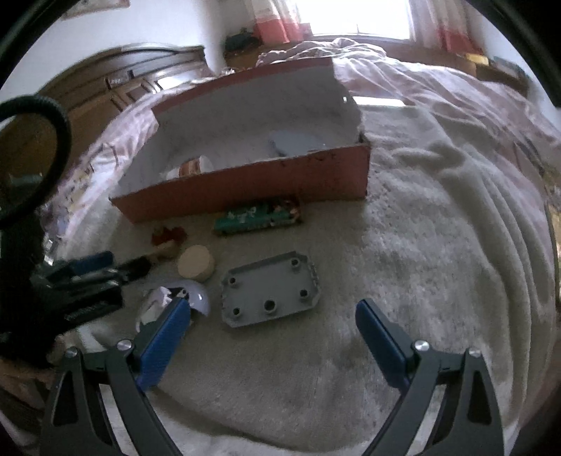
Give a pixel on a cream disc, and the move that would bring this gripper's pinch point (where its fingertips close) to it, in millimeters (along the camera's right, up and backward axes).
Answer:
(195,264), offset (-59, 18, -29)

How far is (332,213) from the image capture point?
166 mm

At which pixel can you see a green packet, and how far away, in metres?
(256,216), 0.170 metres

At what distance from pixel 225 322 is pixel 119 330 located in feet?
0.393

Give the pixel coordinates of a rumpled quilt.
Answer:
[403,70]

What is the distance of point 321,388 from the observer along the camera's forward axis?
100 millimetres

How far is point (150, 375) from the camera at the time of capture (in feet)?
0.200

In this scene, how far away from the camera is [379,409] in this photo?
0.082 metres

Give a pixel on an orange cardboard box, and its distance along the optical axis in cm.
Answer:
[245,189], 17.1 cm

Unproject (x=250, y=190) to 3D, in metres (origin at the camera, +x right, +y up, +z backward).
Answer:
(-0.016, 0.040, -0.171)

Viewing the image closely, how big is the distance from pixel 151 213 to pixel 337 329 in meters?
0.214

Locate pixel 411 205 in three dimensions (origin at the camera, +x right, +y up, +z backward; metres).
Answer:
(0.116, 0.029, -0.149)

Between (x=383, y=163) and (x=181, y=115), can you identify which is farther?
(x=181, y=115)

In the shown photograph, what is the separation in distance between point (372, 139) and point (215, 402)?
0.284 metres

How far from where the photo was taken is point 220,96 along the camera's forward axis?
243 mm

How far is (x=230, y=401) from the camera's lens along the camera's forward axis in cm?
10.6

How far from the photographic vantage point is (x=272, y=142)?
9.41 inches

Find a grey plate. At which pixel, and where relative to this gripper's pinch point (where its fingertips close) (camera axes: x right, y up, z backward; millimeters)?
(270, 289), offset (-2, 3, -13)

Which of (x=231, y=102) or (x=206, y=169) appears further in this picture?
(x=231, y=102)

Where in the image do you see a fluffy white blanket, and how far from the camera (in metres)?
(421, 267), 0.122 metres

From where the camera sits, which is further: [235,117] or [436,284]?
[235,117]

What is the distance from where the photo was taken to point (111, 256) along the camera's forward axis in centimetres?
20.1

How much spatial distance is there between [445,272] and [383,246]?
53 mm
